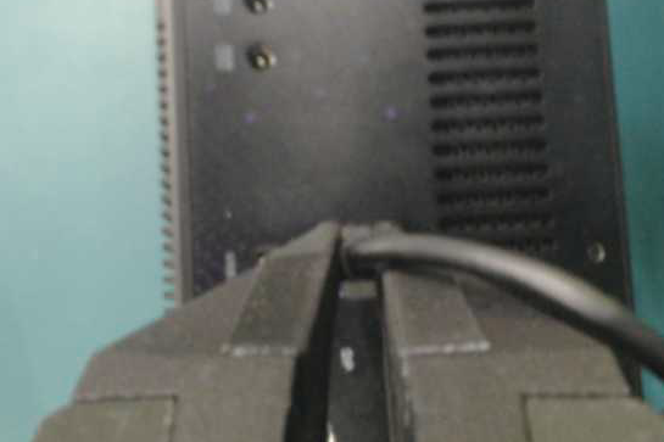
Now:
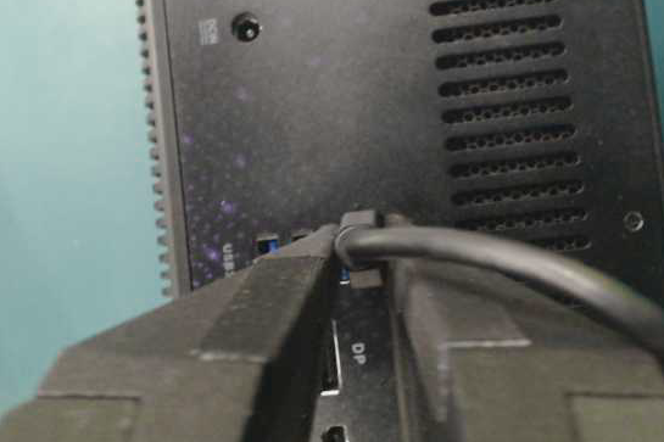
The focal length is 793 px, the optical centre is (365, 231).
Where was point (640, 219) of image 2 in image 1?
[602, 251]
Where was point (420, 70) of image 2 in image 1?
[415, 105]
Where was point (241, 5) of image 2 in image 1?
[256, 37]
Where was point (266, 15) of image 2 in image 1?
[278, 48]
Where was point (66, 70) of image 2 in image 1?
[43, 85]
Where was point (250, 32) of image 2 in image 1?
[263, 62]
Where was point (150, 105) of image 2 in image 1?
[164, 122]
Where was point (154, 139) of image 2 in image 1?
[165, 153]
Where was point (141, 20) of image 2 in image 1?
[160, 43]
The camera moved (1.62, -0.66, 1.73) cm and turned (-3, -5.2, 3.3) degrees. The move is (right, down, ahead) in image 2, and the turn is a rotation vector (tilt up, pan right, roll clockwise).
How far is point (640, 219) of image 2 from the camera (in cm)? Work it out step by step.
Match in image 1: (602, 251)
Lens distortion: small
Corrected for the turn = (602, 251) rotated by (3, 5.2, -3.3) degrees = (683, 193)
Shift in x = 683 - 640 = 43 px
Pixels from centre = 683 - 365 = 318 px
Depth = (focal length * move right - pixels from centre * move ahead) / shift = (793 * 1.62 - 318 * 1.73) / 43 = (1284.66 - 550.14) / 43 = 734.52 / 43 = 17.1 cm
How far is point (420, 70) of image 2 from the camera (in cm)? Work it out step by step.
Match in image 1: (415, 105)
Lens distortion: small
Corrected for the turn = (415, 105) rotated by (3, 5.2, -3.3) degrees = (480, 56)
Shift in x = 480 - 420 = 60 px
Pixels from centre = 480 - 365 = 115 px
Depth = (focal length * move right - pixels from centre * move ahead) / shift = (793 * 1.62 - 115 * 1.73) / 60 = (1284.66 - 198.95) / 60 = 1085.71 / 60 = 18.1 cm
